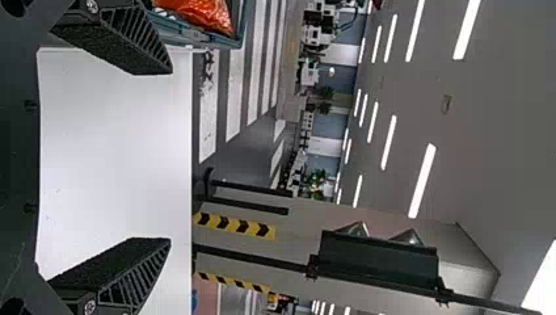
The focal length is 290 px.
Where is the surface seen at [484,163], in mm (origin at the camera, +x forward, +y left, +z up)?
(2770, -2028, -71)

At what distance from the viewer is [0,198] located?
11.9 cm

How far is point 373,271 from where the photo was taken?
1.756m

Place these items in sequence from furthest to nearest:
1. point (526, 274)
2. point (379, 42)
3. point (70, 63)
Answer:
point (379, 42)
point (526, 274)
point (70, 63)

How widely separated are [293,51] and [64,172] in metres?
7.203

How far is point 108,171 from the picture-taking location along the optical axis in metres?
0.419

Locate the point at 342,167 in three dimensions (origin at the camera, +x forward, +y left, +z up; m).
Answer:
(13.538, -3.076, -0.531)

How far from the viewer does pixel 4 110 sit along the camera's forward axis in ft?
0.390

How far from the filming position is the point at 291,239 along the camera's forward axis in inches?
103.84

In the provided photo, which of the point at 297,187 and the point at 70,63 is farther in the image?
the point at 297,187

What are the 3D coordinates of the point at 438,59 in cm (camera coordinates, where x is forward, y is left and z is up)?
(433.8, -246.6, 148.4)

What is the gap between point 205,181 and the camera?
2.912 meters

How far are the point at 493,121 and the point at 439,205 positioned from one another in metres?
1.265

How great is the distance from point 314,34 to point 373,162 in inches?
167.51

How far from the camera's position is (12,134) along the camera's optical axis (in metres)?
0.120

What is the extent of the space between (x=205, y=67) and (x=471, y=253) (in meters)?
2.915

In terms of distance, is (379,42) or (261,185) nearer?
(261,185)

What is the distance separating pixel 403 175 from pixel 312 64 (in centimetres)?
524.3

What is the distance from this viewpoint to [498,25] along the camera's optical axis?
2888 mm

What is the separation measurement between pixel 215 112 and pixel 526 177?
2.740 meters

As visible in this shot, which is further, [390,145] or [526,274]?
[390,145]

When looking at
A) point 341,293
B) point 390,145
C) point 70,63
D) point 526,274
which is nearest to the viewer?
point 70,63

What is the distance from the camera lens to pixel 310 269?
1.726 metres
